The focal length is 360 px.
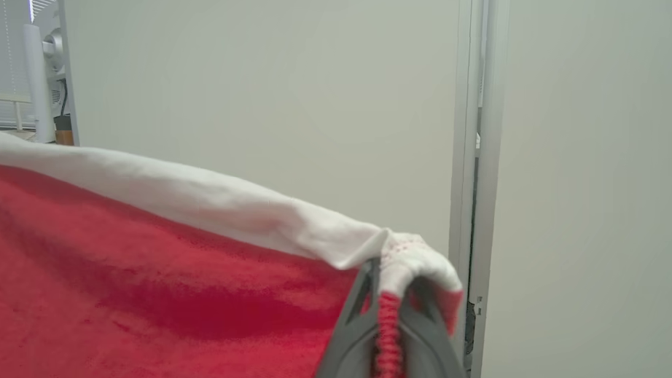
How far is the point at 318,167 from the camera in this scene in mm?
718

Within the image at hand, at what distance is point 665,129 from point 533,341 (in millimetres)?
372

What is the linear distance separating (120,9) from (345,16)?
606mm

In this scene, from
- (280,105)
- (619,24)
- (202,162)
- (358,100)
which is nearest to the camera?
(619,24)

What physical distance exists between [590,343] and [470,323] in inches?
7.48

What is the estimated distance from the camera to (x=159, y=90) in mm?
909

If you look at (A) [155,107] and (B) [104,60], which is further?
(B) [104,60]

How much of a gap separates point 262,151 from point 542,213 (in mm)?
546

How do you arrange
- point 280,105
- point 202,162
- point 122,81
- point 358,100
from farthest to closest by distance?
point 122,81
point 202,162
point 280,105
point 358,100

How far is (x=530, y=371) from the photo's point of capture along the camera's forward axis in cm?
53.5

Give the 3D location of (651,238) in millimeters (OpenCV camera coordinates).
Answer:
(457, 68, 455)

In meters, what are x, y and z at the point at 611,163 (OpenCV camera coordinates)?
(0.403, -0.041, 0.484)

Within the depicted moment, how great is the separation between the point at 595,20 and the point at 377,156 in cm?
38.4

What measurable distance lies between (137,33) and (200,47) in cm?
20.1

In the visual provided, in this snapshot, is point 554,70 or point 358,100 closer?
point 554,70

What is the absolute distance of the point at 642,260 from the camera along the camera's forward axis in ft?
1.507

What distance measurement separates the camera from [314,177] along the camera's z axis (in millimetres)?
722

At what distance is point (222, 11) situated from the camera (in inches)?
32.17

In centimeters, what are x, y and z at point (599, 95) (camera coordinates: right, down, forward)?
(38.0, -13.8, 48.9)

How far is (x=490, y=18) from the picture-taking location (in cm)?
56.3

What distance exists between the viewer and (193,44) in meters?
0.859

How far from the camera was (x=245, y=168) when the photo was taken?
0.797 metres

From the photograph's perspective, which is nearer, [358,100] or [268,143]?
[358,100]
